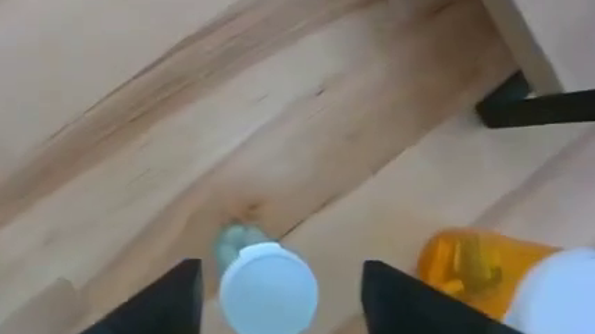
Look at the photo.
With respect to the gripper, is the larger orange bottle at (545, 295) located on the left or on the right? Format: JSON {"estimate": "right"}
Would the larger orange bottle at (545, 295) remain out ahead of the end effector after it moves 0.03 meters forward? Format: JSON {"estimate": false}
